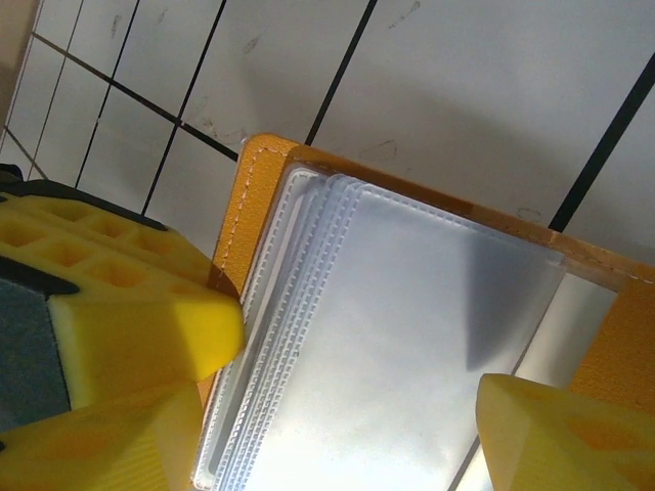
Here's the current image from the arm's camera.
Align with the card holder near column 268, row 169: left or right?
left

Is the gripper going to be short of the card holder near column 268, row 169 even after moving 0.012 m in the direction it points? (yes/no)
yes

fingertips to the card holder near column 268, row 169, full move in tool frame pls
0.016 m left, 0.047 m up, 0.024 m forward

